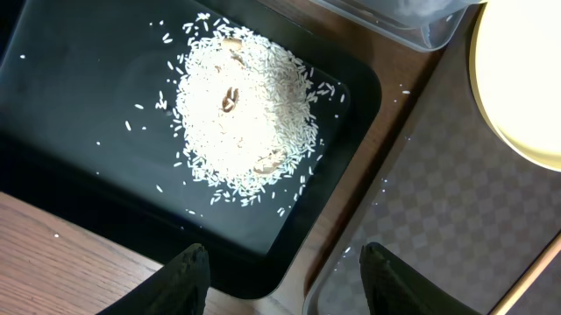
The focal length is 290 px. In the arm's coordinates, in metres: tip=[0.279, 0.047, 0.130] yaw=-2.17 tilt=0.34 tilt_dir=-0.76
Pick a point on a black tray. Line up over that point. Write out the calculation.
Black tray: at (90, 71)
Spot straight below the gripper: (272, 179)
Offset right in the picture: about -0.138 m
Offset up in the picture: about 0.083 m
Picture right, in the arm's axes = (cos(yaw), sin(yaw)) = (cos(-2.17), sin(-2.17)) = (-0.564, -0.826)
Picture up, in the arm's axes = (-sin(yaw), cos(yaw)) = (0.826, -0.564)
Move = offset right * picture right + offset up * picture up = -0.138 * (-0.564, -0.826) + 0.083 * (0.826, -0.564) = (0.146, 0.067) m
New position = tip + move = (0.279, 0.047) + (0.146, 0.067) = (0.425, 0.114) m
Distance to move = sqrt(0.146^2 + 0.067^2) = 0.161 m
Already lined up (within 0.02 m)? 0.161 >= 0.02, so no
